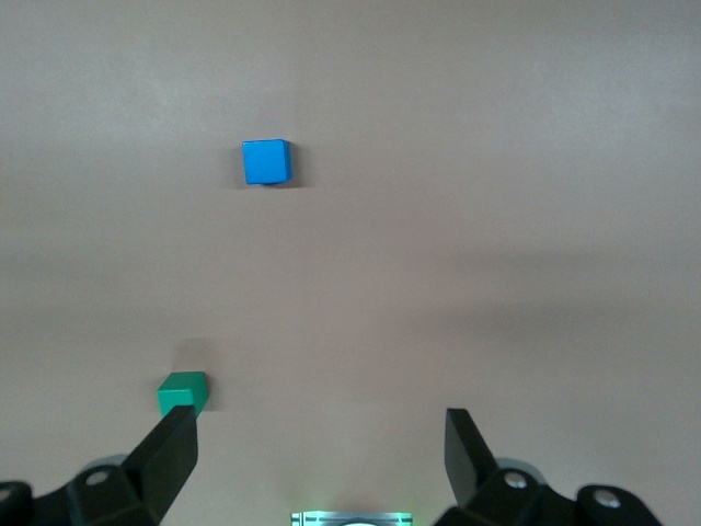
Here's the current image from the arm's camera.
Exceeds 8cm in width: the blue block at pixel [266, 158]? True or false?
false
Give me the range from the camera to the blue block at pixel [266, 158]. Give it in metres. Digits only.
0.495
